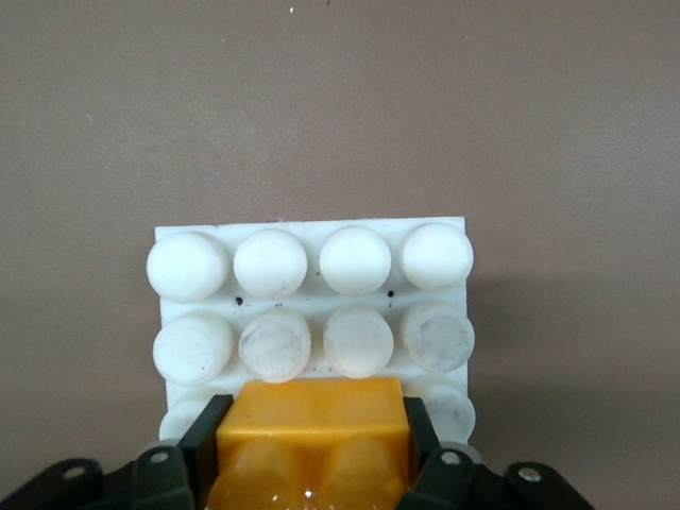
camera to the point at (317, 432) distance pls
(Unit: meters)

0.122 m.

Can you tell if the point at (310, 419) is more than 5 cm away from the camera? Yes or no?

Yes.

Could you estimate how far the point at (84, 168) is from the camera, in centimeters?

15.9 cm.

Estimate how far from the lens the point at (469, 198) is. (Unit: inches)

6.6 in.

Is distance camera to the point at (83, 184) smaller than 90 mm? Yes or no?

No.

